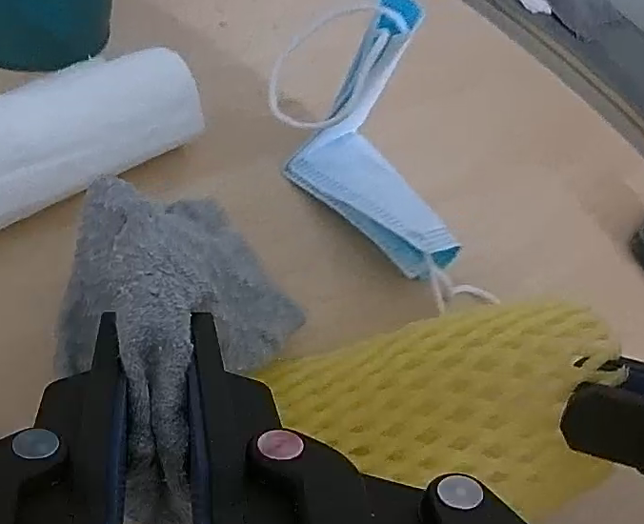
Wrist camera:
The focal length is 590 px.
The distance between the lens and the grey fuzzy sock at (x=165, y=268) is 12.5 cm.
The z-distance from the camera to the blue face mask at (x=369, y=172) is 26.8 cm.
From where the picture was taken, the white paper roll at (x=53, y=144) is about 18.8 cm away.
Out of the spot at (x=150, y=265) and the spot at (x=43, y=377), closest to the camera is the spot at (x=150, y=265).
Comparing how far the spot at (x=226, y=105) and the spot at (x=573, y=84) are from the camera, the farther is the spot at (x=573, y=84).
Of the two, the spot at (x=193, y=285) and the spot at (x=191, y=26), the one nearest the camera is the spot at (x=193, y=285).
